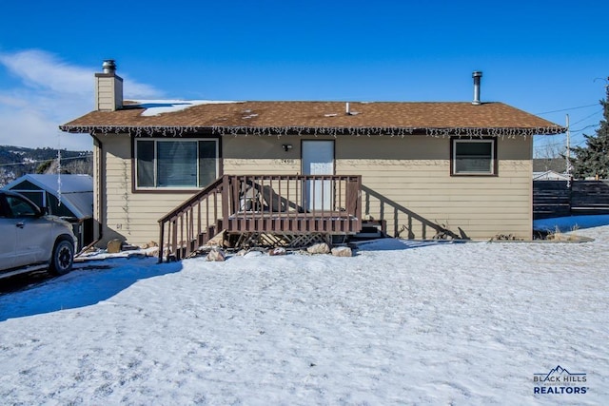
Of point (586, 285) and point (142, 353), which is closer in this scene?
point (142, 353)

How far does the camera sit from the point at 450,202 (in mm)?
10727

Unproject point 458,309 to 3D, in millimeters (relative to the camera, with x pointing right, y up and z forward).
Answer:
(1840, -1276, 5305)

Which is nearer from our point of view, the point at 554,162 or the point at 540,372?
the point at 540,372

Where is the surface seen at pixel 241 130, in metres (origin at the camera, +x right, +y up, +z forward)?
(-1.43, 1.63, 10.01)

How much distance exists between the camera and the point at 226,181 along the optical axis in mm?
8648

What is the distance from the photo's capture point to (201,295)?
6.06m

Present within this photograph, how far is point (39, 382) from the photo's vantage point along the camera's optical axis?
347 centimetres

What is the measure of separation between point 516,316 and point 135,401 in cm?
406

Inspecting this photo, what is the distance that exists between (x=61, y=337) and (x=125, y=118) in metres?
7.13

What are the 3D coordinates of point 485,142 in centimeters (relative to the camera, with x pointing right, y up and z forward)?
(439, 147, 1073)

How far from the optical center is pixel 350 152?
10.6 metres

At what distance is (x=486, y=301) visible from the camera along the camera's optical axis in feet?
18.4

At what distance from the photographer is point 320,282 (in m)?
6.68

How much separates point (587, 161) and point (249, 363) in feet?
91.5

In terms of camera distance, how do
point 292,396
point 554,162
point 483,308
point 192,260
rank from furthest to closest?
1. point 554,162
2. point 192,260
3. point 483,308
4. point 292,396

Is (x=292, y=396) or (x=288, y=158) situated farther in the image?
(x=288, y=158)

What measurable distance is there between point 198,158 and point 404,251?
520 cm

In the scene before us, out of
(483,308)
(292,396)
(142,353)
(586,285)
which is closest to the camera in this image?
(292,396)

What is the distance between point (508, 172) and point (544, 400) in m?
8.52

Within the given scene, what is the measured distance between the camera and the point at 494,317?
499cm

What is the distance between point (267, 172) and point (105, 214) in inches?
155

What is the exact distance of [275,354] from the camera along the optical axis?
13.2 feet
